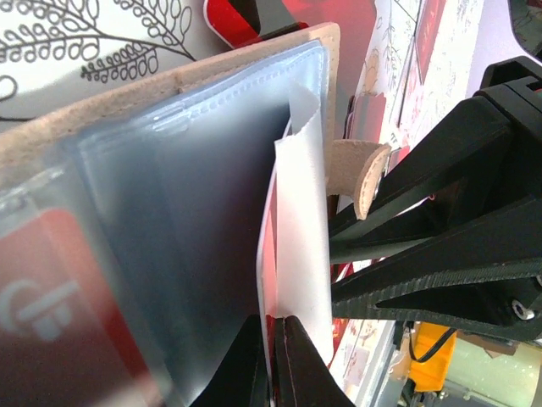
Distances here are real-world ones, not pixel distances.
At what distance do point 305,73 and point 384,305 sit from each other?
0.079 meters

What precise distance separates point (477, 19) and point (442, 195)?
0.456 metres

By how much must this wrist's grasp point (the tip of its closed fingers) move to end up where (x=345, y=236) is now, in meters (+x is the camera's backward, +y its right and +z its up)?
(-0.037, 0.026, 0.022)

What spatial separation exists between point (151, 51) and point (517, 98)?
0.120 metres

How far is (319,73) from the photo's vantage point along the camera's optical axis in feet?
0.324

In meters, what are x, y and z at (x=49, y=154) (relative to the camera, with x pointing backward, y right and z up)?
(-0.047, -0.029, 0.006)

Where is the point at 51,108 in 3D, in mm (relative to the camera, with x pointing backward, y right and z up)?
(-50, -30, 13)

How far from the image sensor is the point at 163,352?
0.247ft

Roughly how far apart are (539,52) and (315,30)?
0.259 ft

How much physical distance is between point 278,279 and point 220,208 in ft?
0.088

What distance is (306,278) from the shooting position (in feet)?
0.316

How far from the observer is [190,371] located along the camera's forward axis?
8.6 centimetres

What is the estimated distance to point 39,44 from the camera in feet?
0.153

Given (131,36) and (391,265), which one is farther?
(391,265)

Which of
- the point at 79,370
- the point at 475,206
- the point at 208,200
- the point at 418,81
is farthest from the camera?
the point at 418,81

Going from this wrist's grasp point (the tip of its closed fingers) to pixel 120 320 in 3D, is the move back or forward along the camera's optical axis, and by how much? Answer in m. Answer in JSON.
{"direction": "back", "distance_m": 0.033}

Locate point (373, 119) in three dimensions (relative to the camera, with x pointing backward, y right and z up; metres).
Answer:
(-0.173, 0.048, 0.040)

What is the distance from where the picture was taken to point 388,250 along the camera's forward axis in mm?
146

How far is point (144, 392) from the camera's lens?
2.82 inches

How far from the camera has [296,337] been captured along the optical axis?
0.076 meters

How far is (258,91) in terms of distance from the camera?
0.079 meters

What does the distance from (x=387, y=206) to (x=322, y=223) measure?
0.125 feet

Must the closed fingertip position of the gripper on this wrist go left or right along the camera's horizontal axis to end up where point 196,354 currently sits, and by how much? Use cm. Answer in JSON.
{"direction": "left", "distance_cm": 1.8}

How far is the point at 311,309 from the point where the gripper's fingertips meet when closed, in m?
0.012

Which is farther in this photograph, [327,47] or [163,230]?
[327,47]

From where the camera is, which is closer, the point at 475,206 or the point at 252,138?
the point at 252,138

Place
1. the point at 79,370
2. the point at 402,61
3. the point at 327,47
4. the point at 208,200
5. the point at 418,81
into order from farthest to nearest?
the point at 418,81, the point at 402,61, the point at 327,47, the point at 208,200, the point at 79,370
